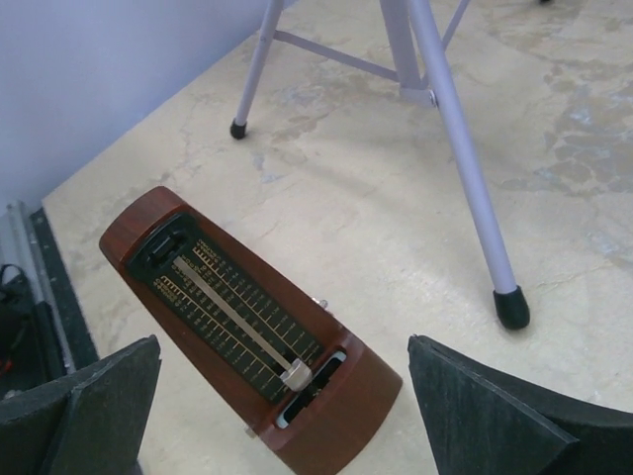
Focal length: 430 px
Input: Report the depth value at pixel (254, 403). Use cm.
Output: 22.3
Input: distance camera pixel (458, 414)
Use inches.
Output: 4.2
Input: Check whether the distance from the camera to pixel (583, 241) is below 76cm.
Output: Yes
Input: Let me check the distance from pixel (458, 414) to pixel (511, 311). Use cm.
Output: 19.4
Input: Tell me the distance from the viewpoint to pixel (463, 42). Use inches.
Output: 19.6
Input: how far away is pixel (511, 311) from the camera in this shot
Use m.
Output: 0.280
